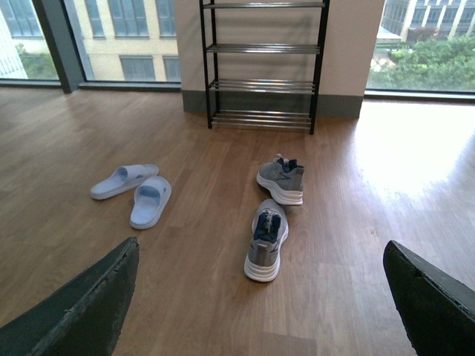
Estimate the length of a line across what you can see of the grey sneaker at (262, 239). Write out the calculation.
Actual span ≈ 7.4 cm
Edge pixels: (252, 237), (281, 244)
Span in the image = sqrt((281 - 252)^2 + (244 - 237)^2) = 30 px
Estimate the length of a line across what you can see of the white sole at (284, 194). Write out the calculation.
Actual span ≈ 16.9 cm
Edge pixels: (257, 182), (302, 202)
Span in the image = sqrt((302 - 257)^2 + (202 - 182)^2) = 49 px
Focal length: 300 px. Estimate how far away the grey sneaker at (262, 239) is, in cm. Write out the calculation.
Depth = focal length * actual span / span in the image = 300 * 7.4 / 30 = 74.0 cm
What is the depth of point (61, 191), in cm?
101.9
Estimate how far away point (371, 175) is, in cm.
109.6
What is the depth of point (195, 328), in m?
0.614
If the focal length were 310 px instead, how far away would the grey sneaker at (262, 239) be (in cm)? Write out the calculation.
Depth = focal length * actual span / span in the image = 310 * 7.4 / 30 = 76.5 cm
